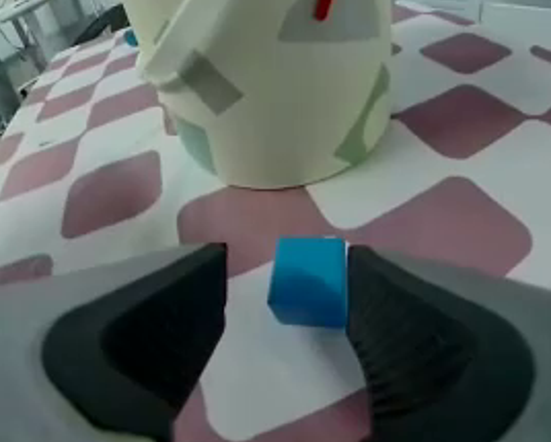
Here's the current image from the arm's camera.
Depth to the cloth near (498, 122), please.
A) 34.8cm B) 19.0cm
B
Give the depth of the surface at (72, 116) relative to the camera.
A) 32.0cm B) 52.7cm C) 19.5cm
A
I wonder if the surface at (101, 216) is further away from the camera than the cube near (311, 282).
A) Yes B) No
A
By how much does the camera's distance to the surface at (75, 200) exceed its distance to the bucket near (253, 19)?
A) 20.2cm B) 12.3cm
B
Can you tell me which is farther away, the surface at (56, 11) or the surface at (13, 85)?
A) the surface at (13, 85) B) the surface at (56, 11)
A
